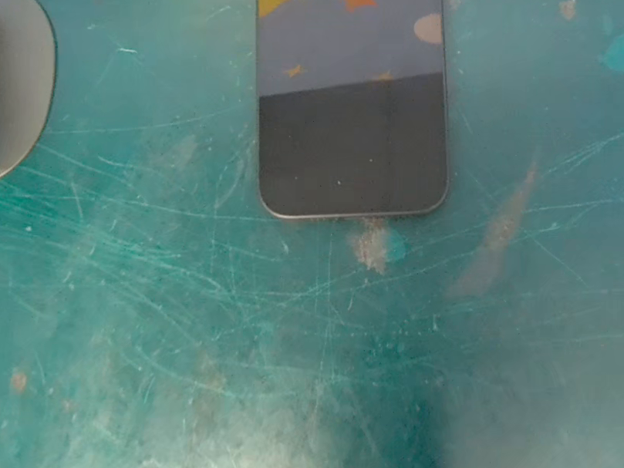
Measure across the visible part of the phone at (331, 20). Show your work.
Real span: about 7.0 cm
Opposite edges: (258, 23), (441, 17)
Span in the image = sqrt((441 - 258)^2 + (23 - 17)^2) = 183 px
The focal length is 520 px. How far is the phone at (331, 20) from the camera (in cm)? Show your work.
Depth = focal length * real span / span in the image = 520 * 7.0 / 183 = 19.9 cm
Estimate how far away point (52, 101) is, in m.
0.199
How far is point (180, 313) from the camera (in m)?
0.188
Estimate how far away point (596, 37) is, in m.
0.200
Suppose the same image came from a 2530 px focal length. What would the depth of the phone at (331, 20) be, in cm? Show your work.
Depth = focal length * real span / span in the image = 2530 * 7.0 / 183 = 96.8 cm
